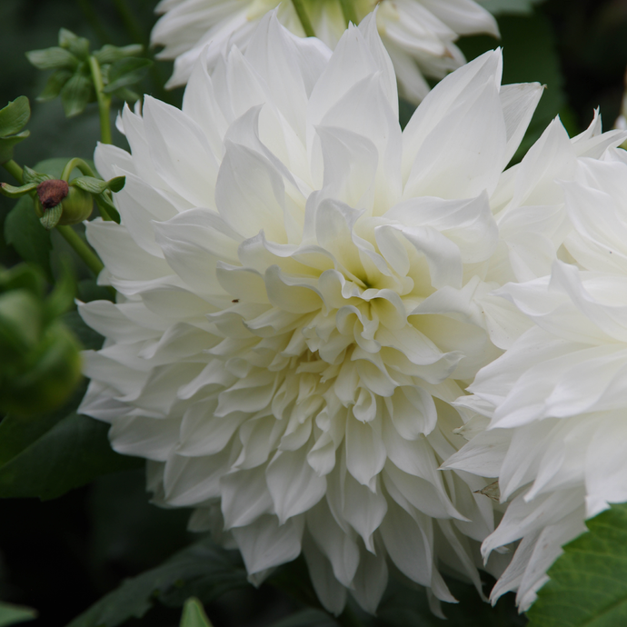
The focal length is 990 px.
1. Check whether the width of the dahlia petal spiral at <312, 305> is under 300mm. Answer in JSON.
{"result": true}
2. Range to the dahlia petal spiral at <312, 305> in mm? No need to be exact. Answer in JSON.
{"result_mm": 334}
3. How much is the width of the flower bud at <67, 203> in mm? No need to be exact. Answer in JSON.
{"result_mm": 19}
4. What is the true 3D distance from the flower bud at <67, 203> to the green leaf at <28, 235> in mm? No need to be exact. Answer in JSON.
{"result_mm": 60}
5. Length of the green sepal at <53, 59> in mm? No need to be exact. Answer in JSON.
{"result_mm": 20}
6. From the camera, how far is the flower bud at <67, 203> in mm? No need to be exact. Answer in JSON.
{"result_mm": 326}
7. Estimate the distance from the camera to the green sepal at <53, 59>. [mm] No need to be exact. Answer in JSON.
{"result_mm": 390}
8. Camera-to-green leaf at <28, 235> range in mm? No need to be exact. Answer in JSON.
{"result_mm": 379}
